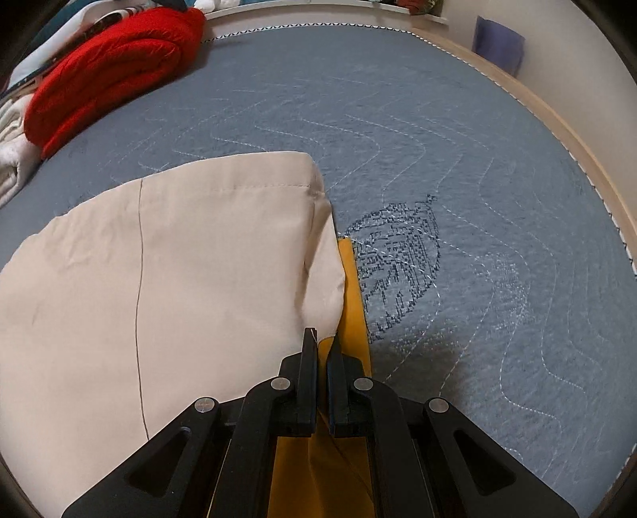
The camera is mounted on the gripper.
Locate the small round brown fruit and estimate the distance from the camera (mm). not in frame
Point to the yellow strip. (352, 287)
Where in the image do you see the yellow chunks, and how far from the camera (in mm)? not in view
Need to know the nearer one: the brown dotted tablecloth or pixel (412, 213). not in frame
